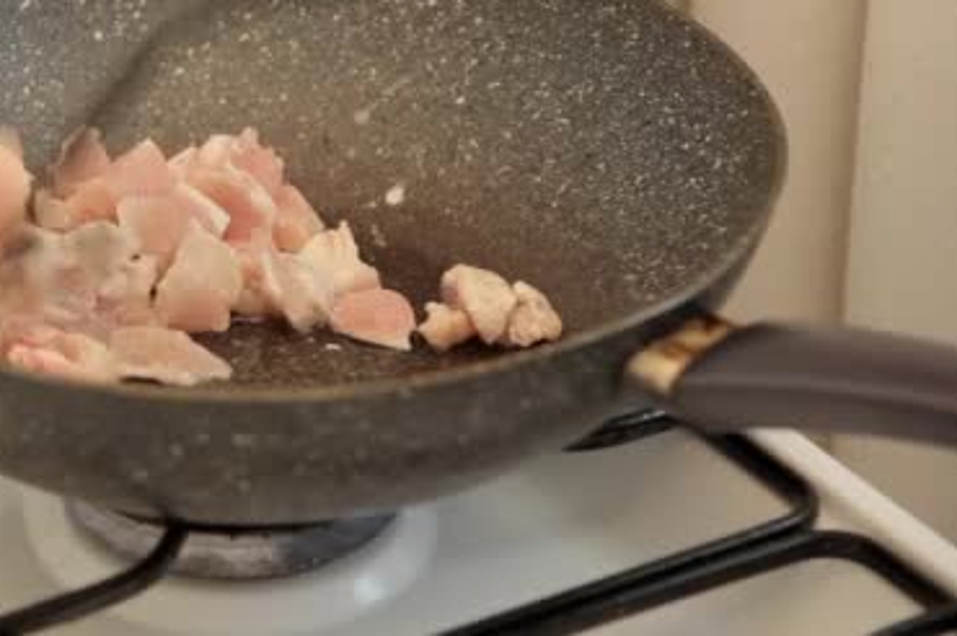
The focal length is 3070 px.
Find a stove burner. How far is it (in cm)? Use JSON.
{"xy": [231, 544], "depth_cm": 82.9}
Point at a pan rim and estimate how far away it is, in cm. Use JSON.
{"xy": [228, 389], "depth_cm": 80.6}
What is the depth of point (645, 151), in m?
0.928
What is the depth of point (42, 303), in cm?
87.6
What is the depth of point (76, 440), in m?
0.744
